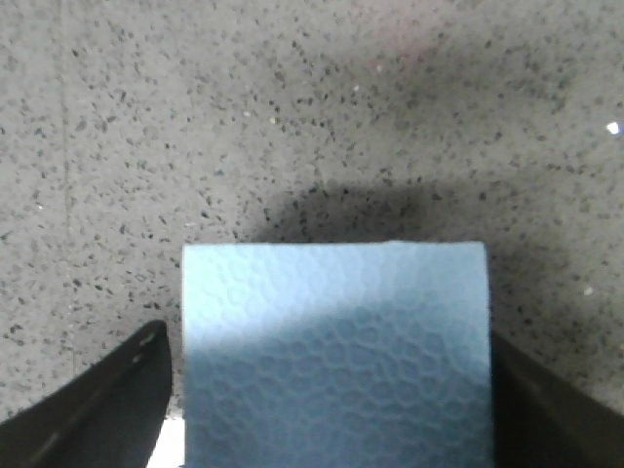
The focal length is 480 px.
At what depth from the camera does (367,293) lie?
92 millimetres

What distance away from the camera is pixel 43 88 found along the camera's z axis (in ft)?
0.532

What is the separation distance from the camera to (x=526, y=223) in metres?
0.155

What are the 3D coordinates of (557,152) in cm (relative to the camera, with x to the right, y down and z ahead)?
(8.1, -2.3, 15.7)

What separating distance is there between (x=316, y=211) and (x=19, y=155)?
0.100 m

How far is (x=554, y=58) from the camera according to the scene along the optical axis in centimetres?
16.1

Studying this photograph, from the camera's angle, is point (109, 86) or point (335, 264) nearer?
point (335, 264)

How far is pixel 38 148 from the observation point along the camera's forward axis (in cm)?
16.0

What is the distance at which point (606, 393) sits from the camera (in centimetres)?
14.8

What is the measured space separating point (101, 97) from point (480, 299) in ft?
0.444

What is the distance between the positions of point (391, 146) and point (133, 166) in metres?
0.085

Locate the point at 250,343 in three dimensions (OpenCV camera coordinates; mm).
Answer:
(-11, 23, 90)

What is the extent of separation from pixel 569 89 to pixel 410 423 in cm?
12.7

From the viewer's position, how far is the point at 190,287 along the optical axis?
9.2 centimetres

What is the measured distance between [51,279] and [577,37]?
0.623ft

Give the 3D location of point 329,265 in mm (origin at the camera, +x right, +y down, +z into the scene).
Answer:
(4, 8, 93)

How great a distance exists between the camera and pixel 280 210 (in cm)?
15.6

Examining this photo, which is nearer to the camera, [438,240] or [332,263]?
[332,263]

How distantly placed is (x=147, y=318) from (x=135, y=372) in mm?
69

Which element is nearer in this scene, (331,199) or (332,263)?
(332,263)

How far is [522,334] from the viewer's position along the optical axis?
151 millimetres
